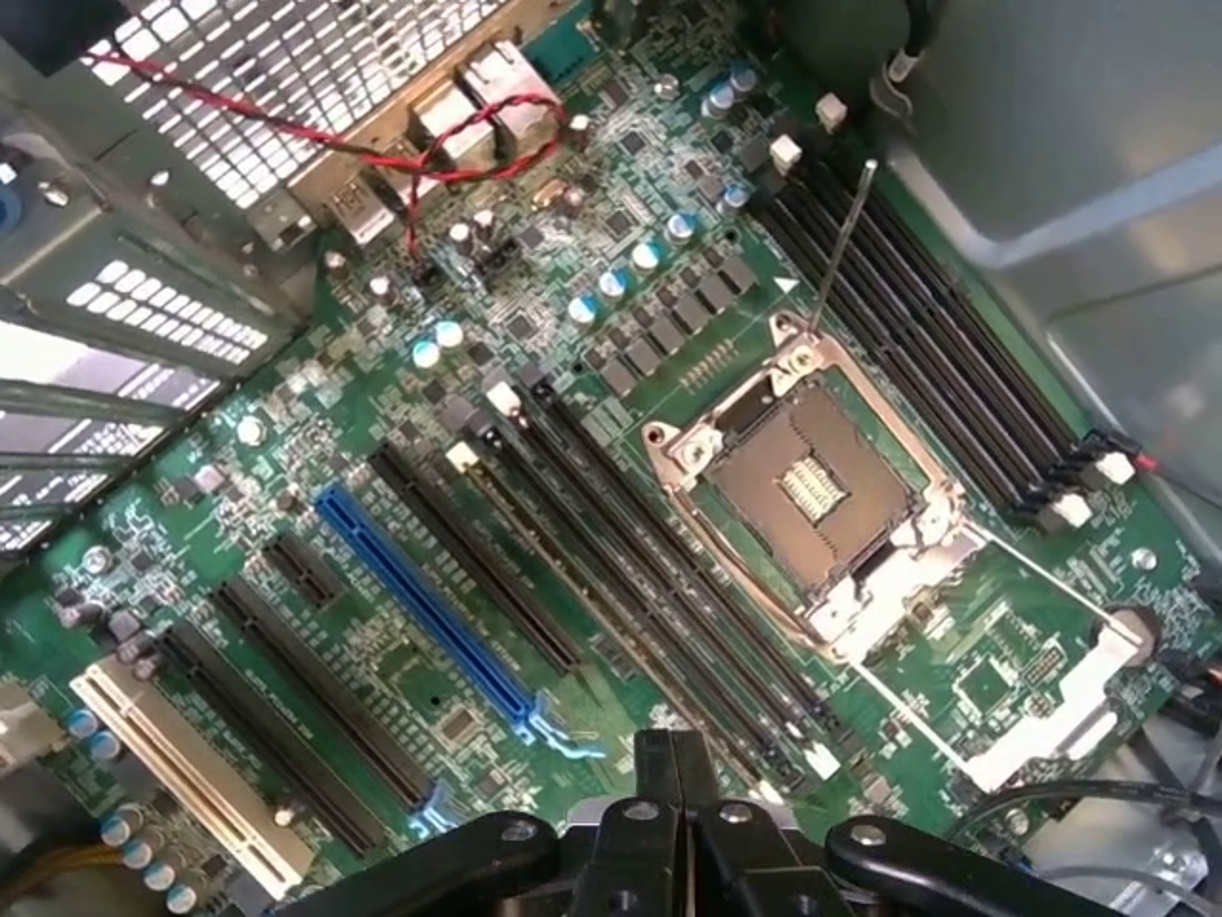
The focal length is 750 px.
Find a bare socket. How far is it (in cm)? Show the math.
Position in the image: (812, 480)
Edges: (730, 392), (903, 600)
Span in the image = sqrt((903 - 730)**2 + (600 - 392)**2) = 271 px
Real span ~ 8.7 cm
Depth = focal length * real span / span in the image = 750 * 8.7 / 271 = 24.1 cm
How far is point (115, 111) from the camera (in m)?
0.14
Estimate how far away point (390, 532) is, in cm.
23.4
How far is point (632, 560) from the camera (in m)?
0.24
